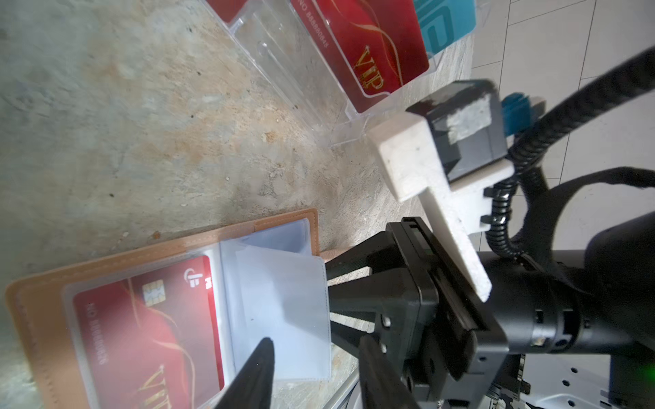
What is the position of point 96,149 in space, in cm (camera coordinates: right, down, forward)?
(-9.3, -2.7, 9.6)

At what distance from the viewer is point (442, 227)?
10.5cm

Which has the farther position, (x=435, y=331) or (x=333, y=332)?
(x=333, y=332)

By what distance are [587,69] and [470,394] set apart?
64.3 centimetres

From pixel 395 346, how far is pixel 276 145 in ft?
0.454

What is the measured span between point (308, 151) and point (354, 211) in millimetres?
86

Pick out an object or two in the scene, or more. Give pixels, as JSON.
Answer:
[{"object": "pale plastic sleeve", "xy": [284, 304]}, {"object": "clear acrylic stand", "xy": [284, 80]}]

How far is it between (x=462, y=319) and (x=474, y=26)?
6.62 inches

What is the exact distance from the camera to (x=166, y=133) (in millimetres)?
113

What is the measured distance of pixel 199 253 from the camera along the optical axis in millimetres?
128

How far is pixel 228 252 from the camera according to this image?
136 mm

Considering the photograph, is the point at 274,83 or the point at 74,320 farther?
the point at 274,83

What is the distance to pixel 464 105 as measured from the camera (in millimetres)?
81

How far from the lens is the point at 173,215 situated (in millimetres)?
120

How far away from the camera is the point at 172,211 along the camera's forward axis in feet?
0.392

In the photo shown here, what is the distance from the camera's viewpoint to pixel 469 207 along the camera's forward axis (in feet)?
0.358

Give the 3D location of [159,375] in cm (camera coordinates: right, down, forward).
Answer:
(-8.2, 7.7, 12.0)

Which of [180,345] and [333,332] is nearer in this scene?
[180,345]
